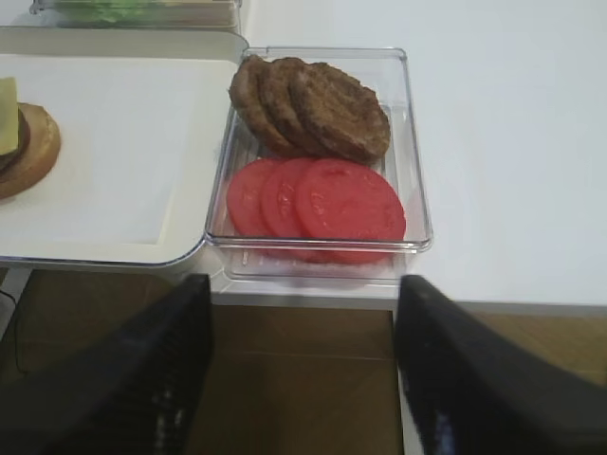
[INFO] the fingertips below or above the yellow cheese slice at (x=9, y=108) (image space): below
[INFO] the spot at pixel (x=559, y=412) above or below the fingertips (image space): below
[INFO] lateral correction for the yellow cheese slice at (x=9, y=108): left
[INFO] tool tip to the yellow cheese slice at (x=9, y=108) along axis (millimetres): 239
